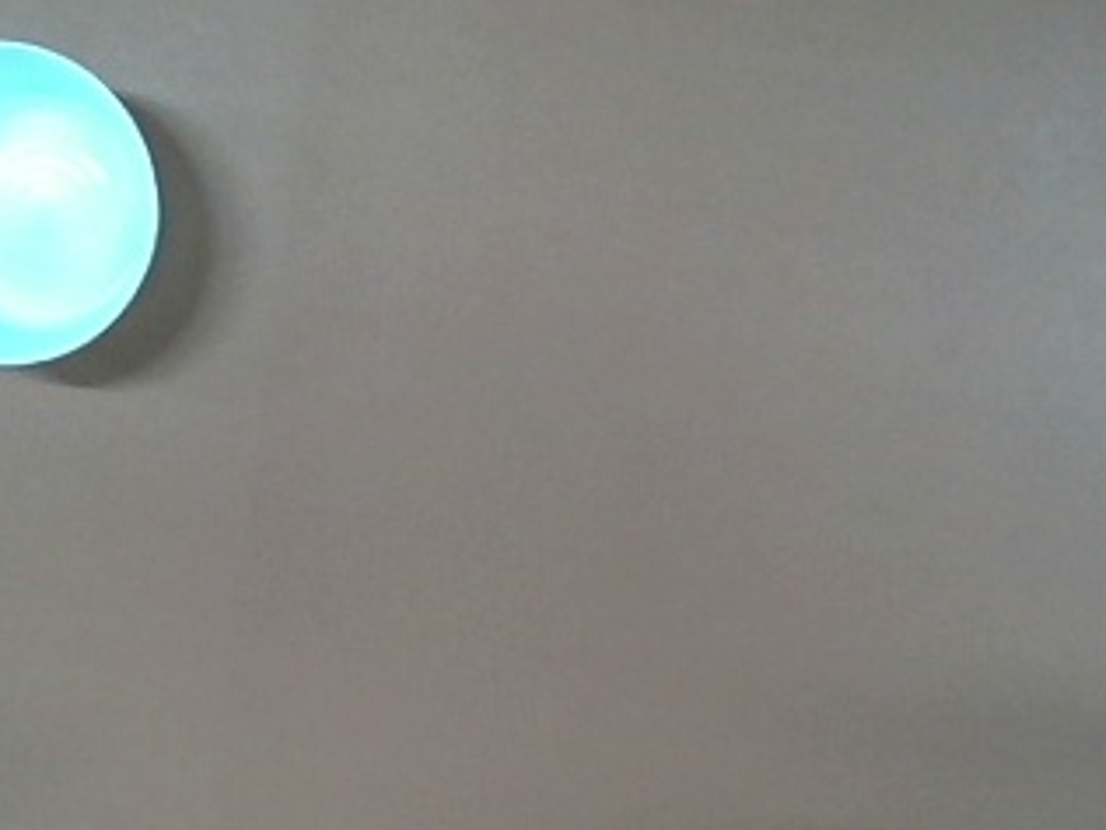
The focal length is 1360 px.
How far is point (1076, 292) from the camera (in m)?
0.536
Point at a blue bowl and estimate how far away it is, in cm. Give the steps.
Position in the image: (5, 211)
Opposite edges: (1, 43), (1, 362)
Span in pixels = 362 - 43 = 319 px
Physical span ≈ 12.1 cm
Distance = focal length * physical span / span in pixels = 1360 * 12.1 / 319 = 51.6 cm
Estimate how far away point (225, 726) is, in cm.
57.9
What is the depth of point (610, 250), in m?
0.542
